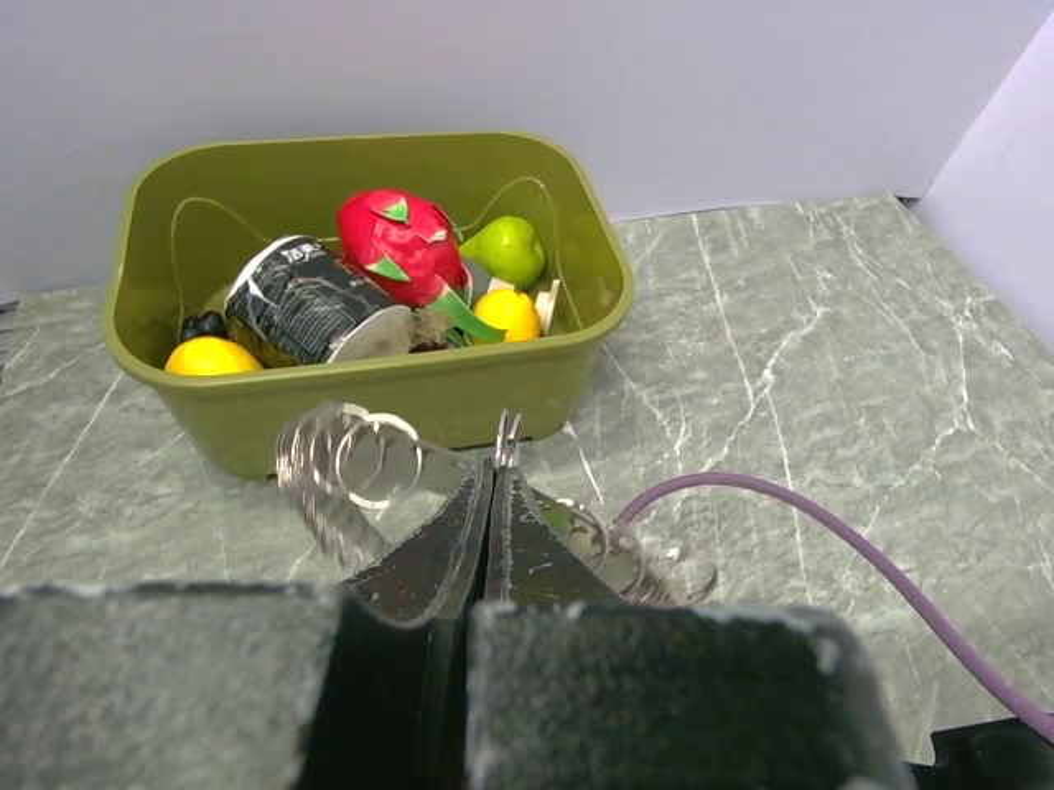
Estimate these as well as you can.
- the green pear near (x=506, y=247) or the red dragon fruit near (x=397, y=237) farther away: green pear
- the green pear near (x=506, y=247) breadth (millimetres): 73
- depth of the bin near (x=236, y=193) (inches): 23.3
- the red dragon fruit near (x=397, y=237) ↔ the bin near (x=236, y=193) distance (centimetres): 18.6
